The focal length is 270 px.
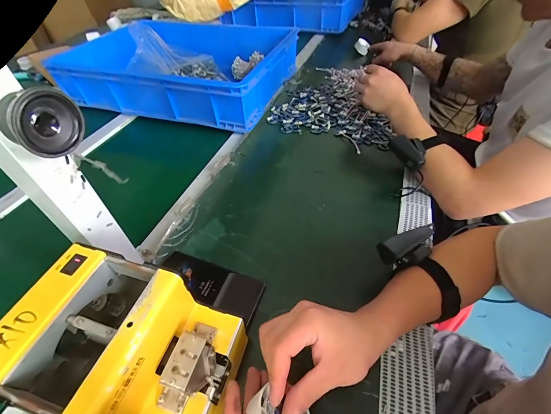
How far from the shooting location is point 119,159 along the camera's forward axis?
2.526 ft

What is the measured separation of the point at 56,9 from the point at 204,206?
2150 mm

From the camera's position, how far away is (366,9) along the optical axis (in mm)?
1194

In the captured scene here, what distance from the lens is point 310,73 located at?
88.5 cm

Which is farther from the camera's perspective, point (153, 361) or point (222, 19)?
point (222, 19)

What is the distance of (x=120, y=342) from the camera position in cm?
21.5

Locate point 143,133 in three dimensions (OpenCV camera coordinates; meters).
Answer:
(-0.366, -0.205, 0.760)

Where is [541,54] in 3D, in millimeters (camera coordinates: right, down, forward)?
(454, -260, 466)

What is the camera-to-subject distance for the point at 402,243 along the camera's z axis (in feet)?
1.12

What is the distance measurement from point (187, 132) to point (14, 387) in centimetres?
65.8

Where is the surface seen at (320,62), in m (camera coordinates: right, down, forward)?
(0.172, -0.556, 1.055)

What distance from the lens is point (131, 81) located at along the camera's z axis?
65.9 centimetres

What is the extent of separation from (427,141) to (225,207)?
0.39 m

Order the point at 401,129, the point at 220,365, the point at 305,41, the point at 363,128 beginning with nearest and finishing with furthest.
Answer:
1. the point at 220,365
2. the point at 401,129
3. the point at 363,128
4. the point at 305,41

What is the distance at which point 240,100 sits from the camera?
23.22 inches

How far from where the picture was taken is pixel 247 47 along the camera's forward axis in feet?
2.96

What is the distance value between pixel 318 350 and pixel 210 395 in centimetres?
10.7

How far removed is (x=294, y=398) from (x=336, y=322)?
0.239 feet

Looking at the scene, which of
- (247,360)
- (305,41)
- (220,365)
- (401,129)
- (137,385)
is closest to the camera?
(137,385)

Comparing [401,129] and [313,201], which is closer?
[313,201]

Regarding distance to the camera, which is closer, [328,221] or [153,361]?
[153,361]

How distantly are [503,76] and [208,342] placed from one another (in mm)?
948

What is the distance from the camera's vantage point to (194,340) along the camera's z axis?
0.26 metres
